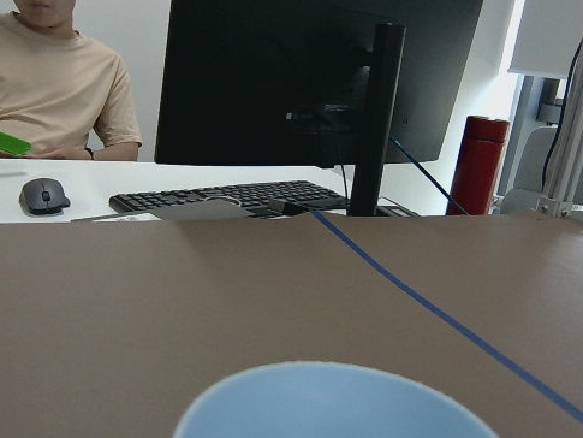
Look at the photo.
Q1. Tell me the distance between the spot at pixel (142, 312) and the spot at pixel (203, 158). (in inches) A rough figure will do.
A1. The 3D distance between the spot at pixel (142, 312) and the spot at pixel (203, 158) comes to 13 inches.

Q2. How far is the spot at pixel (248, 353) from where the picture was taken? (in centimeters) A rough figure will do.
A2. From the viewpoint of this photo, the spot at pixel (248, 353) is 36 centimeters away.

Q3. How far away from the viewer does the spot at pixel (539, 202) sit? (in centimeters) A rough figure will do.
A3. The distance from the camera to the spot at pixel (539, 202) is 81 centimeters.

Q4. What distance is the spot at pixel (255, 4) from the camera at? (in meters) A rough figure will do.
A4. The camera sees the spot at pixel (255, 4) at a depth of 0.66 meters.

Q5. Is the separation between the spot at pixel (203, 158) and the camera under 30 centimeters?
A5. no

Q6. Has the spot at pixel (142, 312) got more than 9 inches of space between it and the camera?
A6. yes

